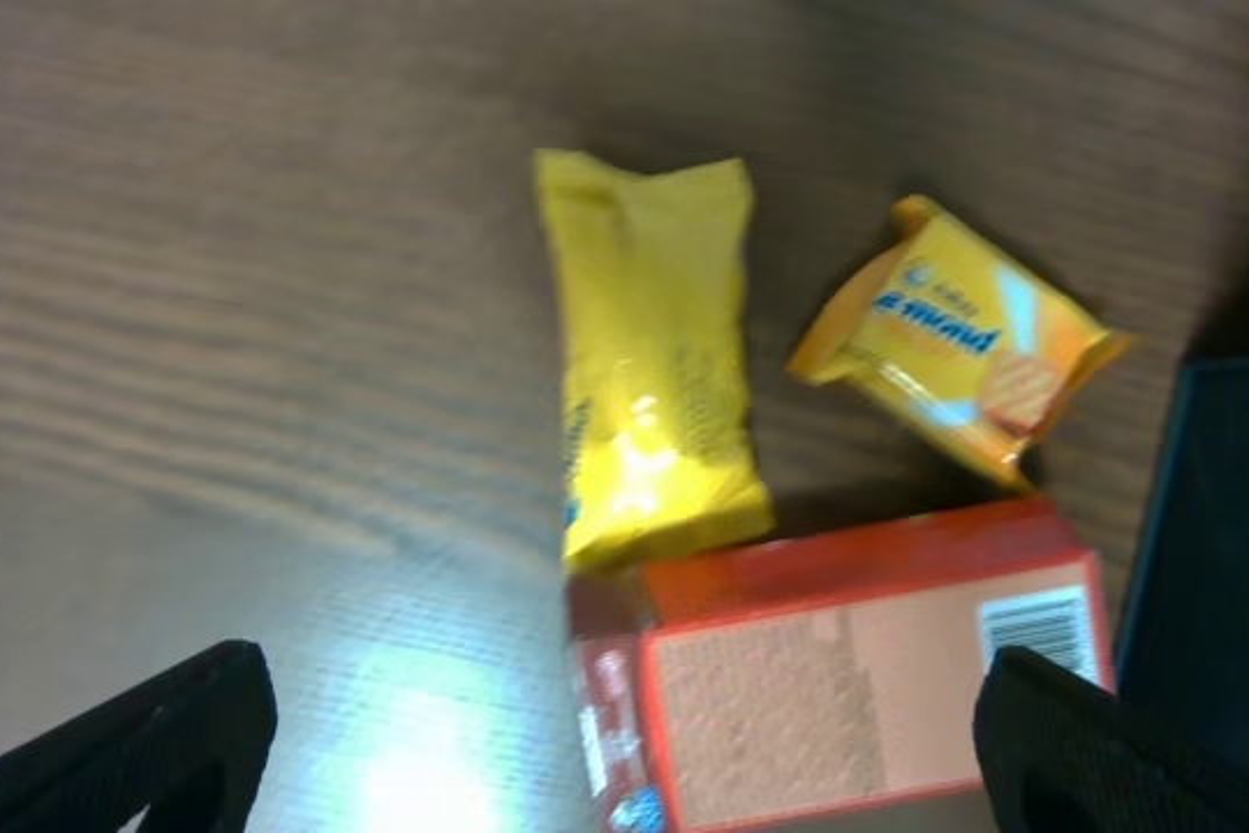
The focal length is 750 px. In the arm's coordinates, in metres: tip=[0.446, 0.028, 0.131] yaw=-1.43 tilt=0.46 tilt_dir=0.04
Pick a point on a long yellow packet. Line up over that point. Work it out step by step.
Long yellow packet: at (667, 496)
Spot straight below the gripper: (593, 536)
Gap right in the picture ≈ 0.020 m
Gap up in the picture ≈ 0.013 m
Picture right, in the arm's axes = (cos(yaw), sin(yaw)) = (cos(-1.43), sin(-1.43)) = (0.140, -0.990)
Picture up, in the arm's axes = (-sin(yaw), cos(yaw)) = (0.990, 0.140)
Move = gap right × picture right + gap up × picture up = 0.020 × (0.140, -0.990) + 0.013 × (0.990, 0.140) = (0.016, -0.018) m
Goal = tip + move = (0.446, 0.028) + (0.016, -0.018) = (0.462, 0.010) m
Distance to move = √(0.016² + (-0.018)²) = 0.024 m
Lined up already (within 0.02 m)? 0.024 ≥ 0.02, so no
